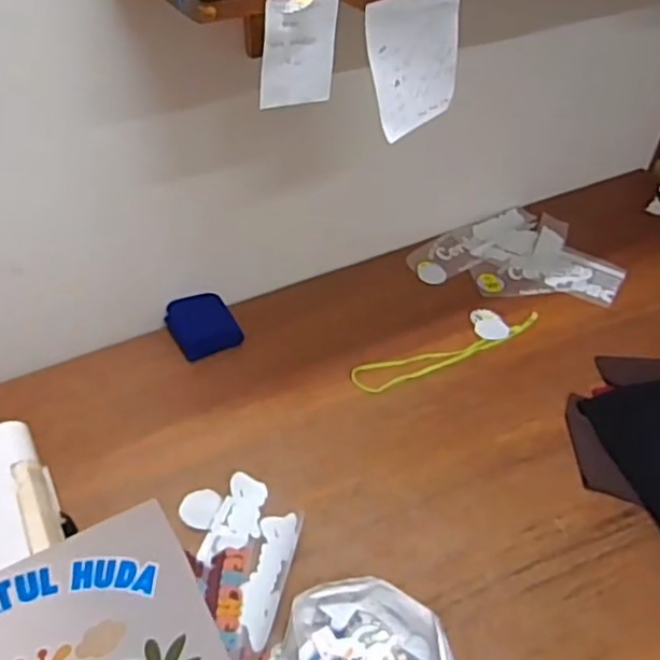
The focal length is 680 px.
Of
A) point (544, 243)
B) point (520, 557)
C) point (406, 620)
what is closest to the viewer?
point (406, 620)

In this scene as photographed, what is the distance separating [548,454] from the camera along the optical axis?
1063 mm

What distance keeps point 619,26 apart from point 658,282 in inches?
20.21

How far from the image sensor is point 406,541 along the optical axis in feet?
3.153

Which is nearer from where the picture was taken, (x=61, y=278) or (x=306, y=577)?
(x=306, y=577)

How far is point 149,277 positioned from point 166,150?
0.750 feet

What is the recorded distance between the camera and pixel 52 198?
106.3 cm

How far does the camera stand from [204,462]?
39.69 inches

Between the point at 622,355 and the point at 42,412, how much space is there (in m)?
0.983

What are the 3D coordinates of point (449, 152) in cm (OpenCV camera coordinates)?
(23.9, -36.2, 138.1)

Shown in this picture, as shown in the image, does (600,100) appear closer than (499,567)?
No

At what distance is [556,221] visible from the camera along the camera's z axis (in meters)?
1.494

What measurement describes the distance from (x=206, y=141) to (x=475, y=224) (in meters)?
0.641

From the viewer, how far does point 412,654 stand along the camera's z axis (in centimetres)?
83.1

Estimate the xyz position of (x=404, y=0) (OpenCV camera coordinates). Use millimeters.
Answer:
(74, -333, 673)

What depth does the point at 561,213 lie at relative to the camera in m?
1.521

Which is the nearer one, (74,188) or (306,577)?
(306,577)

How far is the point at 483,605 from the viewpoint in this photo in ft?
2.921

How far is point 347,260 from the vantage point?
1.367 m

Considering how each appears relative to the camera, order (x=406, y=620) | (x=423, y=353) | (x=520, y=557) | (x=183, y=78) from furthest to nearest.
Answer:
(x=423, y=353), (x=183, y=78), (x=520, y=557), (x=406, y=620)

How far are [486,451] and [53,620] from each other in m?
0.855

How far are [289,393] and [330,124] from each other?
490 mm

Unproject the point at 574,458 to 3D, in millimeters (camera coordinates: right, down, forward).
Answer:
(361, 189, 1066)
